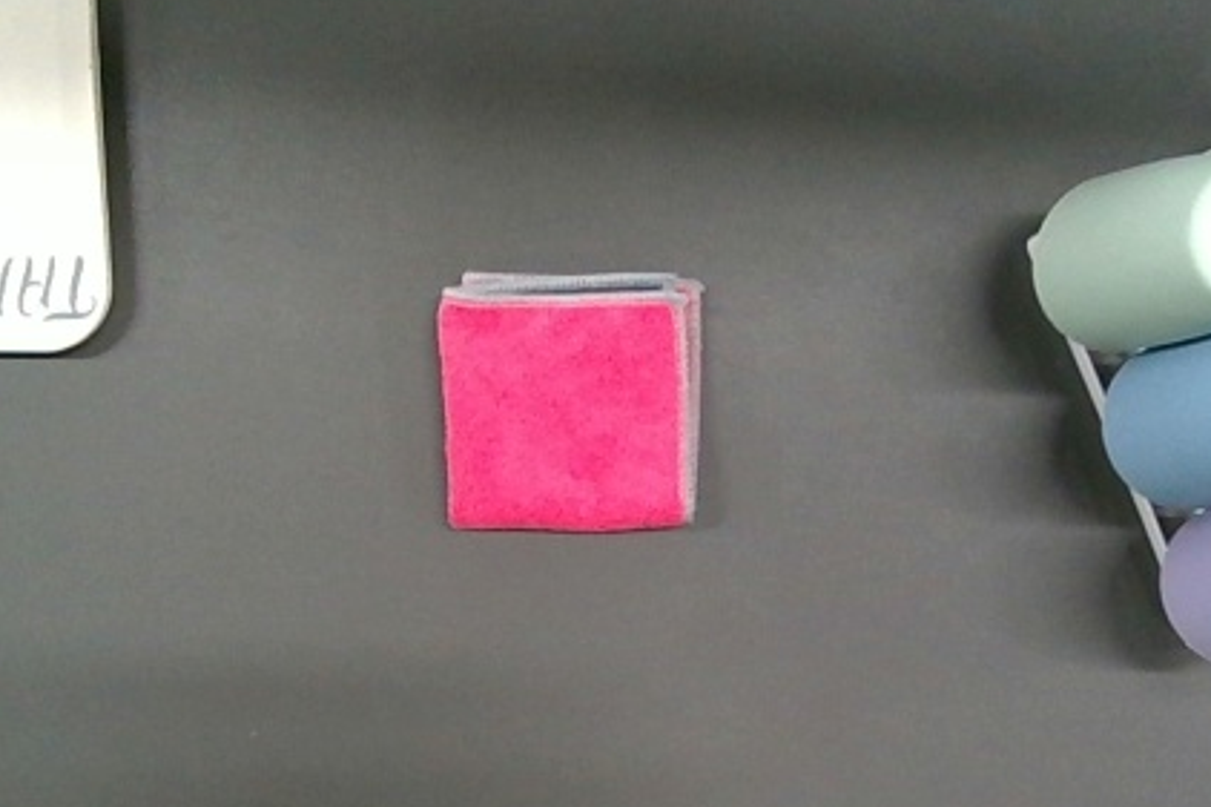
Question: Teleop here, how wide is the pink cloth so I can set the jaws in meters? A rough figure will do.
Answer: I'd estimate 0.12 meters.

Question: Camera-to-pink cloth range in meters? A rough figure will do.
Answer: It's roughly 0.53 meters from the lens.

